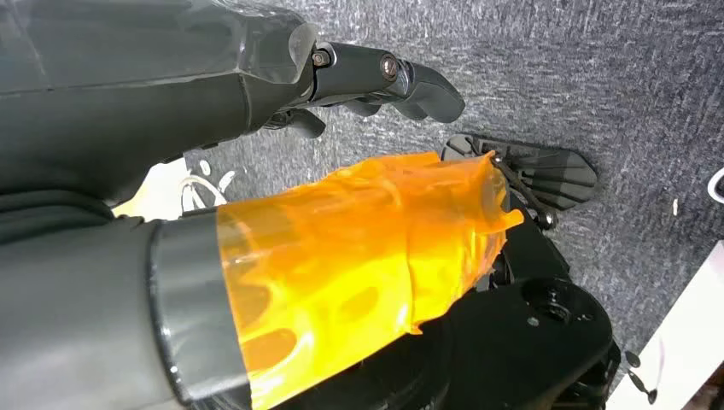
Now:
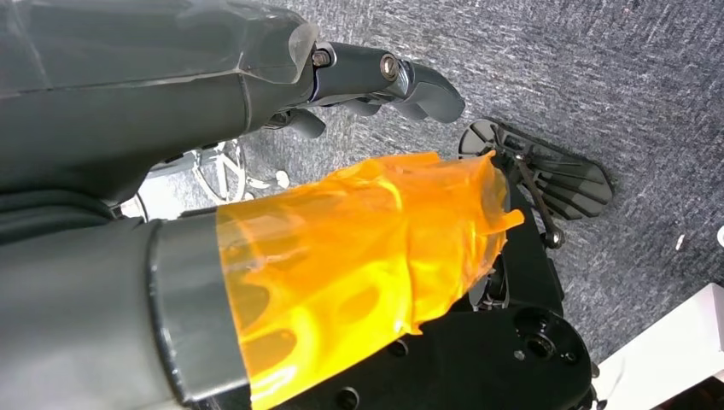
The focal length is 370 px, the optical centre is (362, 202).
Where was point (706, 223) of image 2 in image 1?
[693, 182]
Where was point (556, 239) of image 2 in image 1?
[549, 220]
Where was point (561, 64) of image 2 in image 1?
[514, 68]
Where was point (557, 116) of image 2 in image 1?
[524, 116]
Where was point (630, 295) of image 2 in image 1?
[646, 273]
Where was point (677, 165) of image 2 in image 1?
[648, 133]
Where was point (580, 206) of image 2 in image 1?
[570, 194]
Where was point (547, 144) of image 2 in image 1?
[522, 143]
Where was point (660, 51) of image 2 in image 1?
[598, 37]
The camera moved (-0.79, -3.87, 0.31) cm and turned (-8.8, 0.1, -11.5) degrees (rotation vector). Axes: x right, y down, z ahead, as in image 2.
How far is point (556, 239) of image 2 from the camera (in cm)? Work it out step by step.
In image 1: (549, 220)
Lens distortion: small
Without the rotation = (549, 220) rotated by (8.8, -0.1, 11.5) degrees = (546, 200)
Disparity in y = 200 - 239 = -39 px
Pixels from centre = 200 - 202 = -2 px
Depth = (focal length × move down - pixels from centre × move ahead) / disparity = (370 × (-3.87) - (-2) × 0.31) / (-39) = (-1431.9 - (-0.62)) / (-39) = -1431.28 / (-39) = 36.7 cm
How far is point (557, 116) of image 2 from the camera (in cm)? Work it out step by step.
In image 1: (524, 116)
Lens distortion: small
Without the rotation = (524, 116) rotated by (8.8, -0.1, 11.5) degrees = (550, 90)
Disparity in y = 90 - 116 = -26 px
Pixels from centre = 90 - 202 = -112 px
Depth = (focal length × move down - pixels from centre × move ahead) / disparity = (370 × (-3.87) - (-112) × 0.31) / (-26) = (-1431.9 - (-34.72)) / (-26) = -1397.18 / (-26) = 53.7 cm
